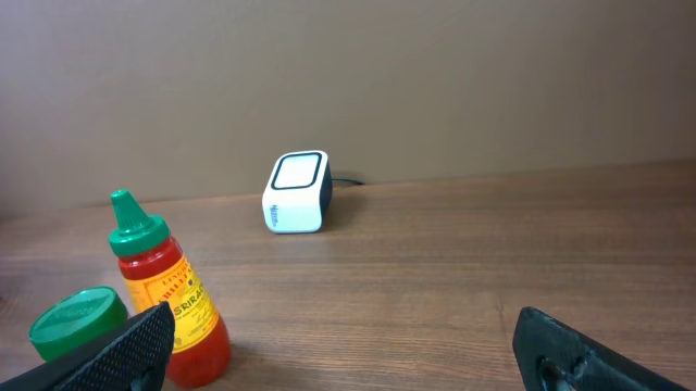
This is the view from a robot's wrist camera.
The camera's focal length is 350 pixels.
Horizontally, the bottle located at (158, 273) is offset from the gripper to the left.
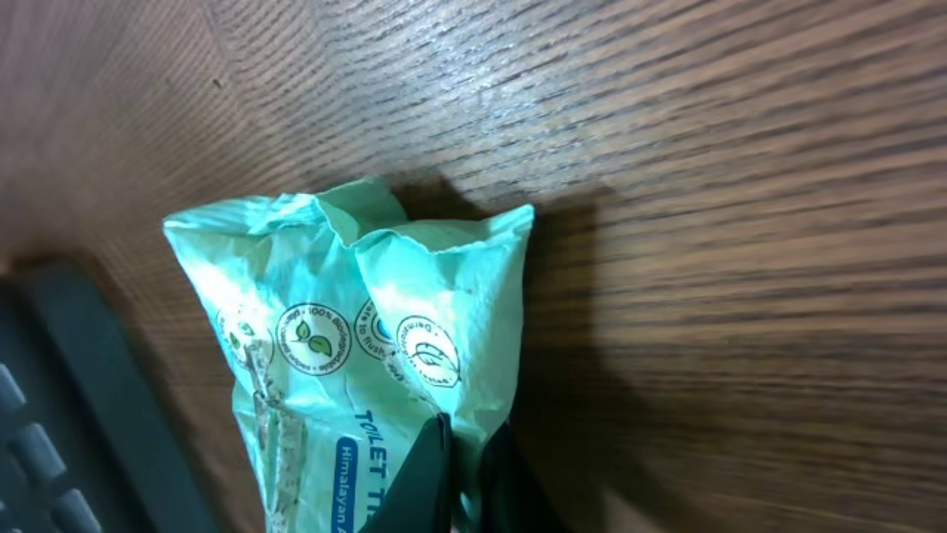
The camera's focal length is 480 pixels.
Horizontally, the green-and-white package located at (363, 301) is offset from the gripper to the left.
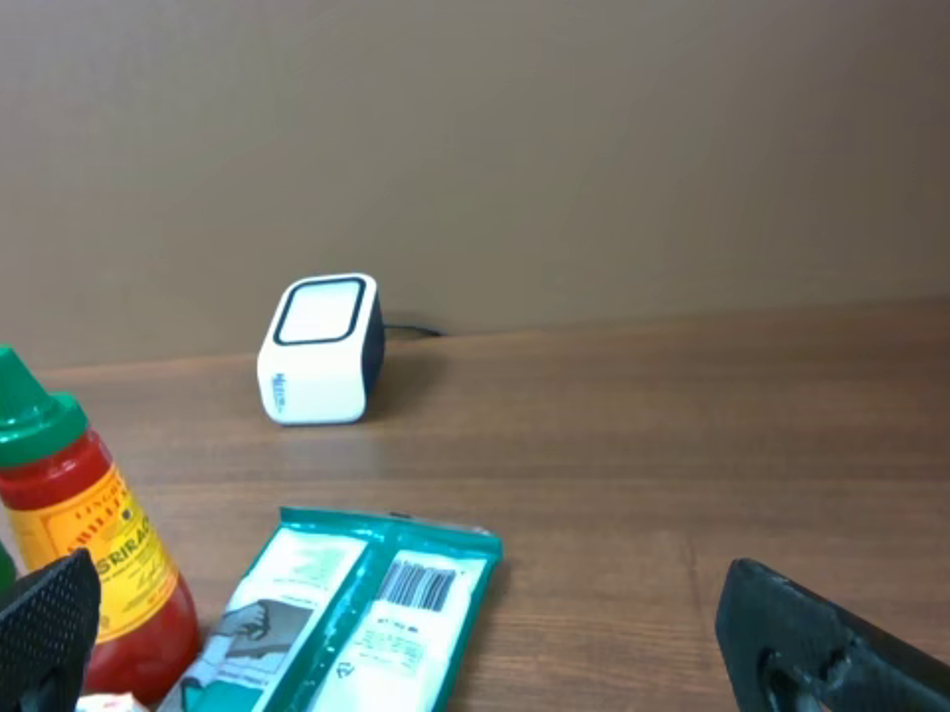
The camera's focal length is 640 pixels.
Horizontally, the pale green packet located at (339, 639) is offset from the gripper to the left.
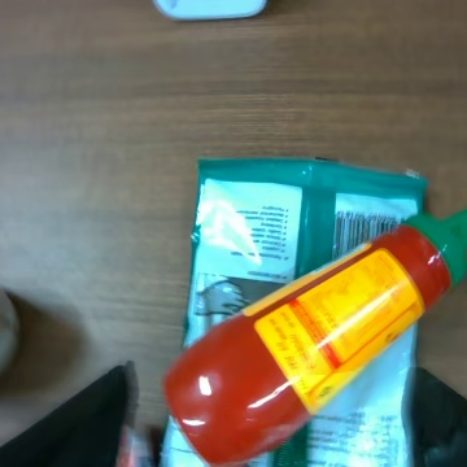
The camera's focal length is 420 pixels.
Horizontally, the pale green packet located at (289, 212) is offset from the gripper to the right.
